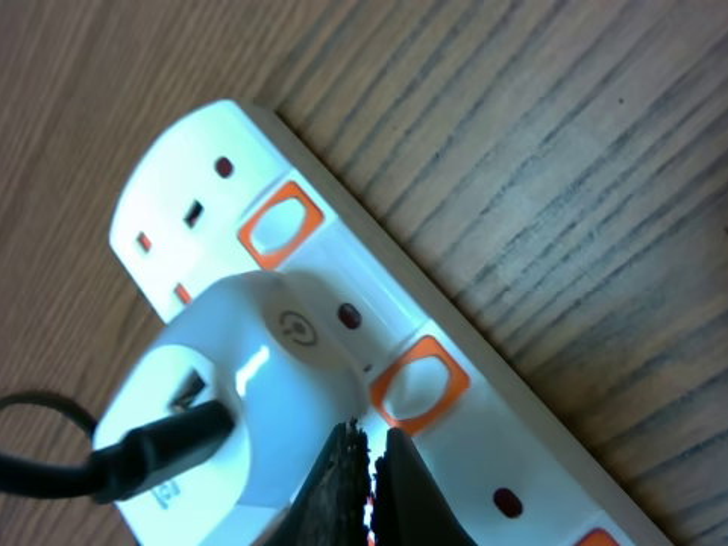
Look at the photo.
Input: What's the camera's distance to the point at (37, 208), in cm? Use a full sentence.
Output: The point at (37, 208) is at a depth of 23cm.
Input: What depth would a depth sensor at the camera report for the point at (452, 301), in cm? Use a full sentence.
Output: The distance from the camera to the point at (452, 301) comes out to 13cm.
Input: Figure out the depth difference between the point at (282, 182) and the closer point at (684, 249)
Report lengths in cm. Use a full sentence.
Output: The point at (282, 182) sits deeper in the scene than the point at (684, 249), by 3cm.
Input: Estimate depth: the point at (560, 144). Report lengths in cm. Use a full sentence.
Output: Measured from the camera, the point at (560, 144) is 11cm away.
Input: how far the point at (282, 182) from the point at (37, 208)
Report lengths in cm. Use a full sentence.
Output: The distance from the point at (282, 182) to the point at (37, 208) is 16cm.
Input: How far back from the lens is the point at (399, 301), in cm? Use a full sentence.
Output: Relative to the camera, the point at (399, 301) sits at a depth of 12cm.
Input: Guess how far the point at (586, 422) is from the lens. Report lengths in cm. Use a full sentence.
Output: The range from the camera to the point at (586, 422) is 12cm.
